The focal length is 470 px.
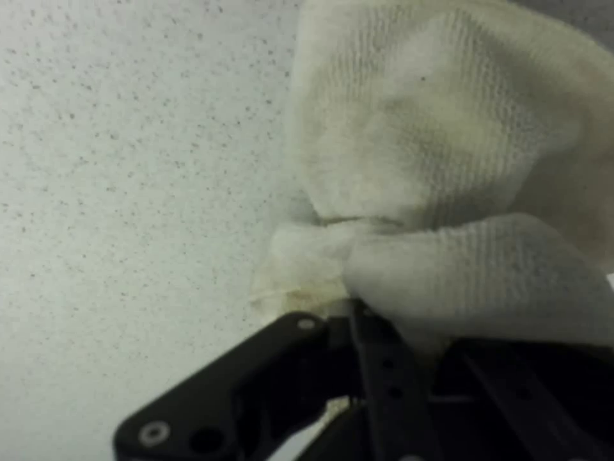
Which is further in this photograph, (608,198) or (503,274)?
(608,198)

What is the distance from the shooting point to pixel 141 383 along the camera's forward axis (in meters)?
0.355

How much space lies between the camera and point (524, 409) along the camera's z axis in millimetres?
85

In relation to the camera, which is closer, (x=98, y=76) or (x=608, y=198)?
(x=608, y=198)

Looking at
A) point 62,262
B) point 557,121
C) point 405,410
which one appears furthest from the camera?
point 62,262

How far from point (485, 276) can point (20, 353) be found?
1.088ft

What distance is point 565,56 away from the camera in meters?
0.148

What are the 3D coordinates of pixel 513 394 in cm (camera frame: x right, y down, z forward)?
(3.9, 3.1, 9.0)

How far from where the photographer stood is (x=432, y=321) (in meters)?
0.121

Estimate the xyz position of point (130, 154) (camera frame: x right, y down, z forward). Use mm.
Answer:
(-83, -36, 219)

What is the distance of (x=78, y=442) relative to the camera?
16.57 inches

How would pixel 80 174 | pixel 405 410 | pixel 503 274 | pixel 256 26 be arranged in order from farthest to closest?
pixel 80 174
pixel 256 26
pixel 503 274
pixel 405 410

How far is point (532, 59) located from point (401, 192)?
0.185 feet

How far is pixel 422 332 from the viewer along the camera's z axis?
12.3 cm

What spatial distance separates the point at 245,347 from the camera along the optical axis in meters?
0.111

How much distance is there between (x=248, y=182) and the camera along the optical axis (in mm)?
231

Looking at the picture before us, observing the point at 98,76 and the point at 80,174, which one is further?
the point at 80,174

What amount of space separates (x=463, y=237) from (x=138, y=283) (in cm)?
21.1

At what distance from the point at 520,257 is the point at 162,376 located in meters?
0.299

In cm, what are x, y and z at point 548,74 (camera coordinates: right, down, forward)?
(7.5, -4.9, 14.9)

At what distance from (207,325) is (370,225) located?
0.576ft

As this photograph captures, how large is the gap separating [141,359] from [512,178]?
28.1 centimetres

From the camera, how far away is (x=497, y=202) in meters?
0.155
